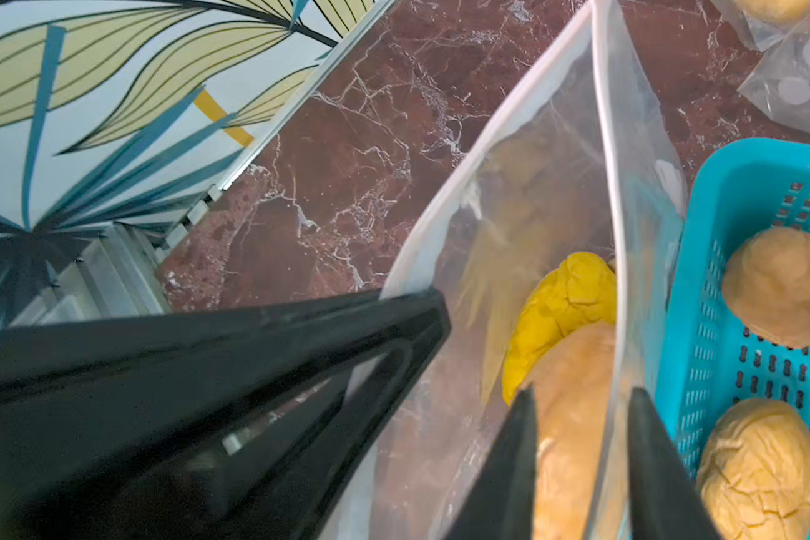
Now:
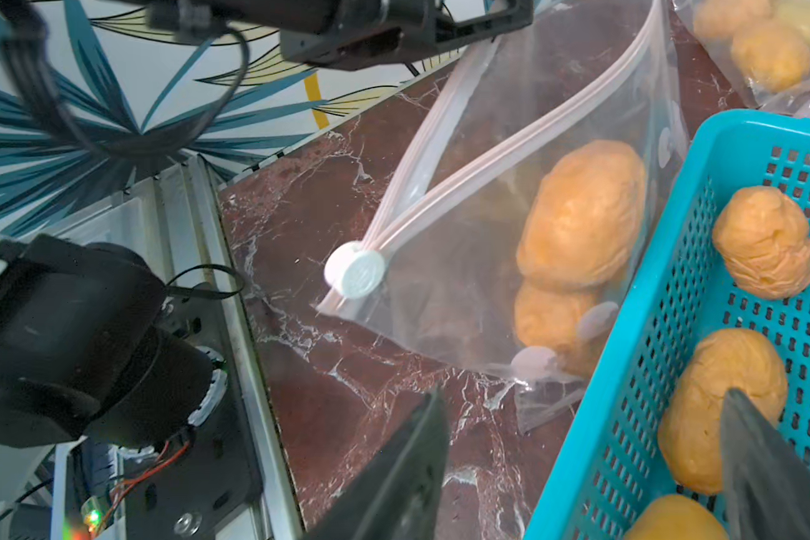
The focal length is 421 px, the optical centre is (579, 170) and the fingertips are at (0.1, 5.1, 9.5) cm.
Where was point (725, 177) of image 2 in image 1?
[731, 217]
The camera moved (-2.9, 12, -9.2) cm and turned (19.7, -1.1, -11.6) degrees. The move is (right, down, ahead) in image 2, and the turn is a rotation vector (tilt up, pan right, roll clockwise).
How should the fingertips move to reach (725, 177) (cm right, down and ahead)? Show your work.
Same point in image 1: (731, 217)
Lens distortion: small
With the camera's turn undone = (731, 217) rotated by (-19.7, 1.1, 11.6) degrees = (729, 412)
Disparity in y = 412 - 177 = 235 px
Pixels from centre = 412 - 170 = 242 px
Depth = (focal length * move down - pixels from centre * move ahead) / disparity = (421 * 12 - 242 * (-9.2)) / 235 = (5052 - (-2226.4)) / 235 = 7278.4 / 235 = 31.0 cm
Right of the camera = (x - centre x) * depth / focal length = (725 - 579) * 31.0 / 421 = 10.8 cm
Down from the camera = (y - centre y) * depth / focal length = (177 - 170) * 31.0 / 421 = 0.5 cm
Offset = (right, down, depth) - fingertips = (10.8, 0.5, 31.0) - (0.1, 5.1, 9.5) = (10.7, -4.6, 21.5) cm
Would the fingertips close on that exact spot? no
